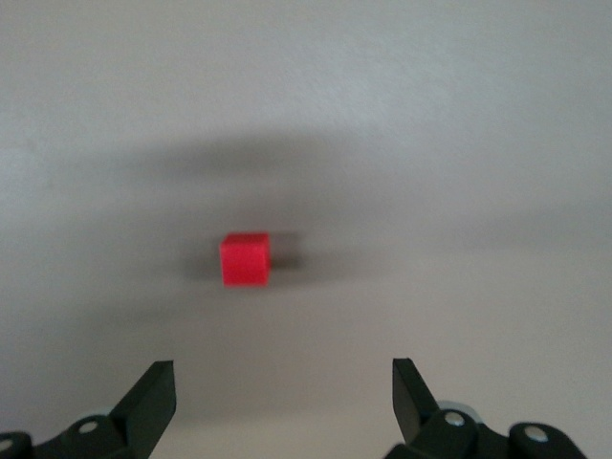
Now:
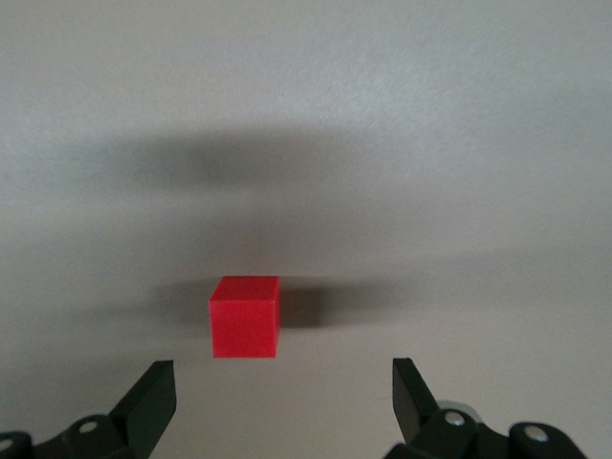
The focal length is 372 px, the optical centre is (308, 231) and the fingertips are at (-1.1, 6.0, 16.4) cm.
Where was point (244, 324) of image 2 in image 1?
[247, 262]
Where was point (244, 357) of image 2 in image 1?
[248, 285]
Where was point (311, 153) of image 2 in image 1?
[310, 149]
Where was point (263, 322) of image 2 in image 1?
[264, 262]
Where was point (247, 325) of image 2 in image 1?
[251, 264]
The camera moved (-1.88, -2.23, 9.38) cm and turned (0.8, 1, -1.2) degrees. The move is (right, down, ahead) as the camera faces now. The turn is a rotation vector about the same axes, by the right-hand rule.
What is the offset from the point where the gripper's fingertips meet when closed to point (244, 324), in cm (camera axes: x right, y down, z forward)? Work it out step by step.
In image 1: (247, 262)
Lens distortion: small
With the camera's turn undone = (247, 262) rotated by (-0.8, -1, 1.2) degrees = (240, 266)
Parallax in y = 266 - 324 = -58 px
Pixels from centre = 266 - 231 = 35 px
Depth = (focal length * move down - pixels from centre * move ahead) / parallax = (372 * (-2.23) - 35 * 9.38) / (-58) = (-829.56 - 328.3) / (-58) = -1157.86 / (-58) = 20.0 cm
Right of the camera = (x - centre x) * depth / focal length = (244 - 308) * 20.0 / 372 = -3.4 cm
Down from the camera = (y - centre y) * depth / focal length = (324 - 231) * 20.0 / 372 = 5.0 cm
From the fingertips = (right, down, depth) - fingertips = (-3.4, 5.0, 20.0) - (-1.1, 6.0, 16.4) = (-2.3, -1.0, 3.6) cm
Would closing now pinch that exact spot? no
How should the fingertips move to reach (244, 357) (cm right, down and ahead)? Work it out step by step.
In image 1: (248, 285)
Lens distortion: small
With the camera's turn undone = (248, 285) rotated by (-0.8, -1, 1.2) degrees = (240, 289)
Parallax in y = 289 - 357 = -68 px
Pixels from centre = 289 - 231 = 58 px
Depth = (focal length * move down - pixels from centre * move ahead) / parallax = (372 * (-2.23) - 58 * 9.38) / (-68) = (-829.56 - 544.04) / (-68) = -1373.6 / (-68) = 20.2 cm
Right of the camera = (x - centre x) * depth / focal length = (244 - 308) * 20.2 / 372 = -3.5 cm
Down from the camera = (y - centre y) * depth / focal length = (357 - 231) * 20.2 / 372 = 6.8 cm
From the fingertips = (right, down, depth) - fingertips = (-3.5, 6.8, 20.2) - (-1.1, 6.0, 16.4) = (-2.4, 0.8, 3.8) cm
Would closing now pinch that exact spot? no
